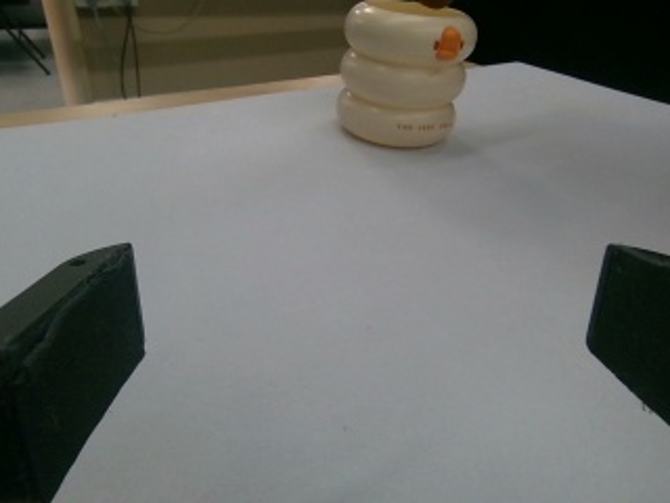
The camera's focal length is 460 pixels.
depth of the cup at (409, 72): 0.345 m
measured depth of the spot at pixel (627, 70): 0.747 m
closest to lens, the spot at pixel (275, 386) or the spot at pixel (390, 235): the spot at pixel (275, 386)
sensor-to-spot at pixel (336, 449) distance: 0.157 m
depth reading for the spot at pixel (501, 164): 0.378 m
